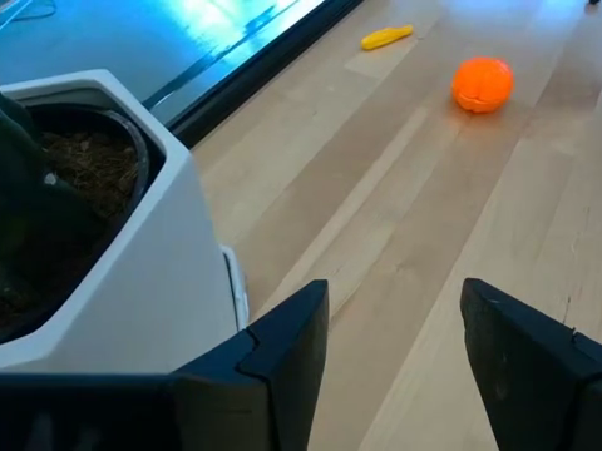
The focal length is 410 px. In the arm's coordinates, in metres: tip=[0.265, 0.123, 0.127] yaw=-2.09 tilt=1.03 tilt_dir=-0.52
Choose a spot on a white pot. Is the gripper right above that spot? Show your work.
White pot: pixel (156, 306)
Spot straight below the gripper: (378, 425)
Gap right in the image ~ -0.083 m
Gap up in the image ~ 0.016 m
Image right, in the arm's axes = (cos(yaw), sin(yaw)) = (cos(-2.09), sin(-2.09)) = (-0.496, -0.868)
Image up, in the arm's axes = (-sin(yaw), cos(yaw)) = (0.868, -0.496)
Move = gap right * image right + gap up * image up = -0.083 * (-0.496, -0.868) + 0.016 * (0.868, -0.496) = (0.055, 0.064) m
Target = tip + move = (0.265, 0.123) + (0.055, 0.064) = (0.320, 0.187) m
Length of the move = sqrt(0.055**2 + 0.064**2) = 0.084 m
Lined up (within 0.02 m)? 0.084 >= 0.02, so no
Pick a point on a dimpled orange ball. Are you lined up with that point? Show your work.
Dimpled orange ball: pixel (482, 87)
Spot straight below the gripper: (378, 425)
Gap right in the image ~ 0.097 m
Gap up in the image ~ 0.259 m
Image right, in the arm's axes = (cos(yaw), sin(yaw)) = (cos(-2.09), sin(-2.09)) = (-0.496, -0.868)
Image up, in the arm's axes = (-sin(yaw), cos(yaw)) = (0.868, -0.496)
Move = gap right * image right + gap up * image up = 0.097 * (-0.496, -0.868) + 0.259 * (0.868, -0.496) = (0.177, -0.213) m
Target = tip + move = (0.265, 0.123) + (0.177, -0.213) = (0.442, -0.090) m
Length of the move = sqrt(0.177**2 + (-0.213)**2) = 0.277 m
Lined up (within 0.02 m)? 0.277 >= 0.02, so no
